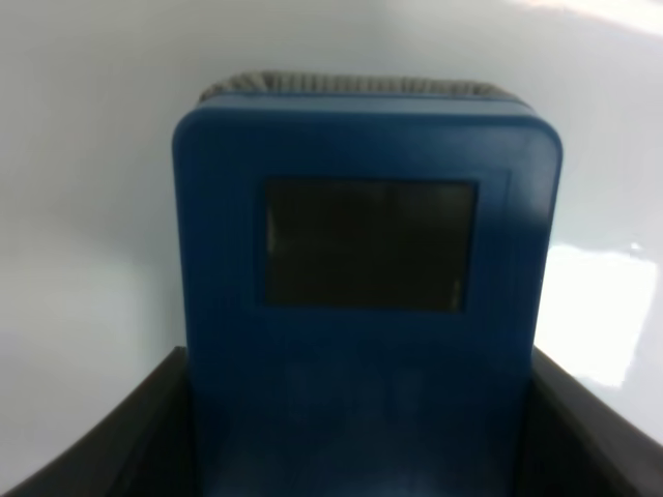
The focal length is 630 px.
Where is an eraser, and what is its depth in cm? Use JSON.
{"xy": [363, 311], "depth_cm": 10.4}
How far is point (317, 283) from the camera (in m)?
0.103
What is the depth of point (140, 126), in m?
0.143
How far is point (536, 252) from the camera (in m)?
0.101
